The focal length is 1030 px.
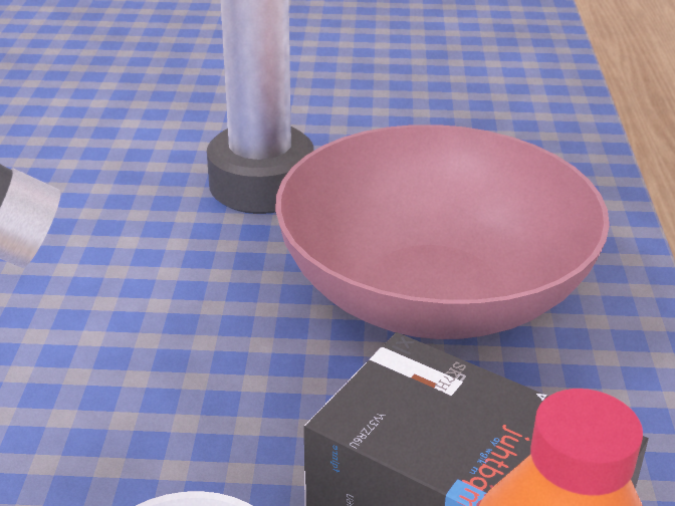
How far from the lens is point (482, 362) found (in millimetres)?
557

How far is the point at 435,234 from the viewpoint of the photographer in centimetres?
64.9

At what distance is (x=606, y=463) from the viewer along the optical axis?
11.09 inches

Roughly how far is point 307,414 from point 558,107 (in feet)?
1.289

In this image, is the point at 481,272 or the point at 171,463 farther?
the point at 481,272

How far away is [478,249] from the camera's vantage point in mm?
637

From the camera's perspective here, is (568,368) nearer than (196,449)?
No

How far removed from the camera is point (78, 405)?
20.75 inches

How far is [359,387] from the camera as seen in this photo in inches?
17.56

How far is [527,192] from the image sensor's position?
0.639 m

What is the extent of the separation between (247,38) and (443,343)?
21.8 cm

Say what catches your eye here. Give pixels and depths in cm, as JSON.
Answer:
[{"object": "bowl", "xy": [441, 228], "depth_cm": 65.2}]

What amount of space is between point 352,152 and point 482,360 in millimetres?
165

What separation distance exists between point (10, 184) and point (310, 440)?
0.167m

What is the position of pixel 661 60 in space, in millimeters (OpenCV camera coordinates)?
(845, -502, 2681)

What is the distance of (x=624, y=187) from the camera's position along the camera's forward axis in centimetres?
70.9

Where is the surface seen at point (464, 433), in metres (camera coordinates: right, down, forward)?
(0.052, 0.074, 0.424)
